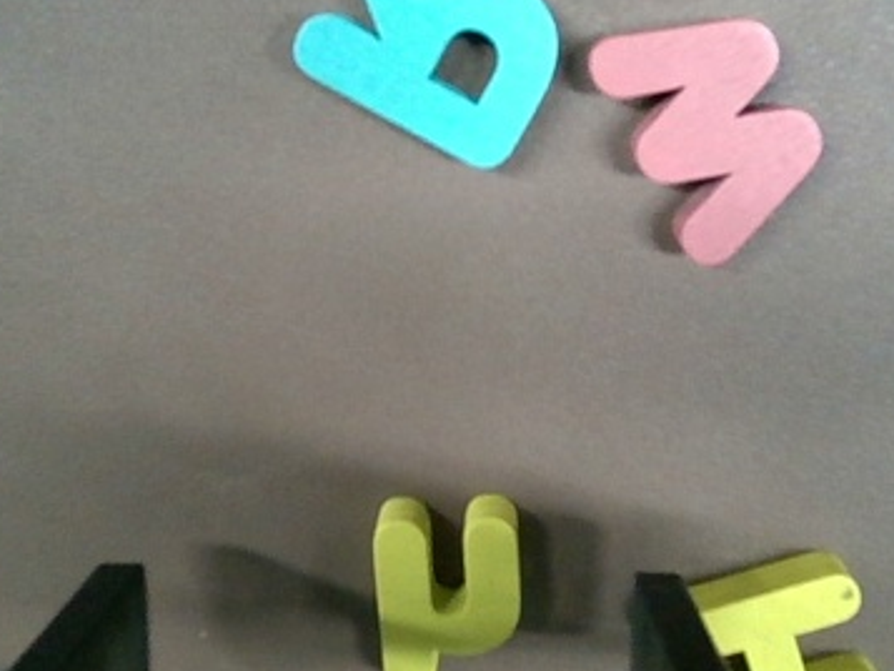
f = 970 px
Please report the distance between the fingertips and the small yellow letter @ <444, 594>. Give it in meters. Answer in a sentence.
Answer: Right now, the small yellow letter @ <444, 594> is 0.013 m from the gripper tips.
